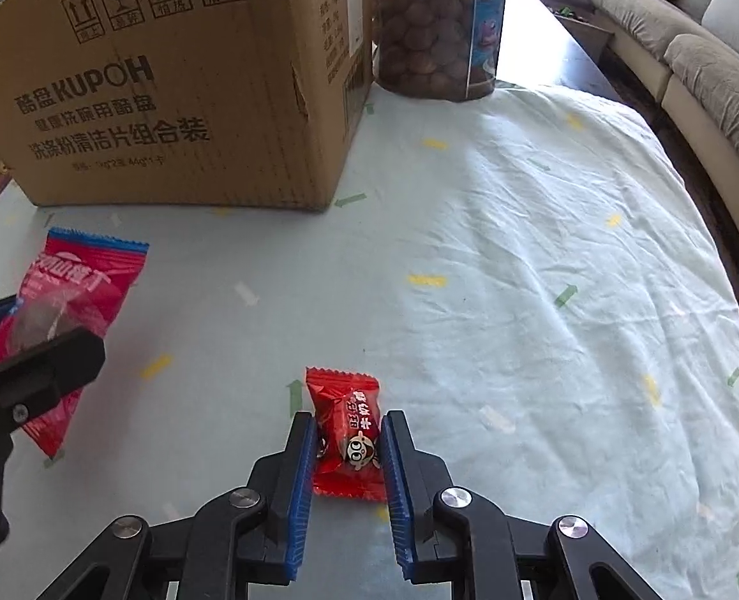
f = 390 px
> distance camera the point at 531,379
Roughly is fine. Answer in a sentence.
In camera coordinates, the point at 531,379 has a depth of 14 centimetres.
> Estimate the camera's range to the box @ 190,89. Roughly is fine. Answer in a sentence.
The distance between the lens and the box @ 190,89 is 13 centimetres.
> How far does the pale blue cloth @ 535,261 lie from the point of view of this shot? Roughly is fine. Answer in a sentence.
Relative to the camera, the pale blue cloth @ 535,261 sits at a depth of 17 centimetres.
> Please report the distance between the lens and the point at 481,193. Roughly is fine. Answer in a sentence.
The distance from the camera to the point at 481,193 is 19 centimetres.
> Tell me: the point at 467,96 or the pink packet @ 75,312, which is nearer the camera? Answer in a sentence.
Of the point at 467,96 and the pink packet @ 75,312, the lower depth value goes to the pink packet @ 75,312.
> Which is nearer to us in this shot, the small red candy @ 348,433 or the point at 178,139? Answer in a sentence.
Between the small red candy @ 348,433 and the point at 178,139, the one that comes first in depth is the small red candy @ 348,433.
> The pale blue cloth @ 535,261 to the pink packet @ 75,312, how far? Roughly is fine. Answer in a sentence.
The pink packet @ 75,312 lies at a distance from the pale blue cloth @ 535,261 of about 18 centimetres.
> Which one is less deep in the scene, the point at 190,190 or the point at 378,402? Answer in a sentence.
Of the point at 190,190 and the point at 378,402, nearest the camera position is the point at 378,402.
